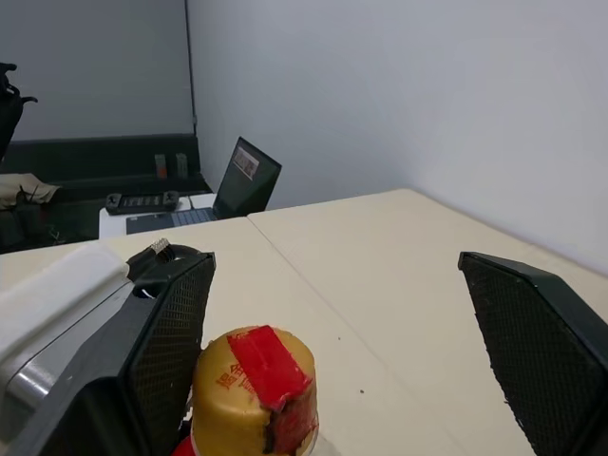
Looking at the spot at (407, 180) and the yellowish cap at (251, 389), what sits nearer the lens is the yellowish cap at (251, 389).
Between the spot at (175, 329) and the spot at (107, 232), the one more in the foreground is the spot at (175, 329).
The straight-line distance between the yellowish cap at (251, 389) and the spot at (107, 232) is 1.00 m.
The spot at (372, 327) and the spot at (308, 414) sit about 0.35 m from each other.
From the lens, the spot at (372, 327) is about 0.43 m away.
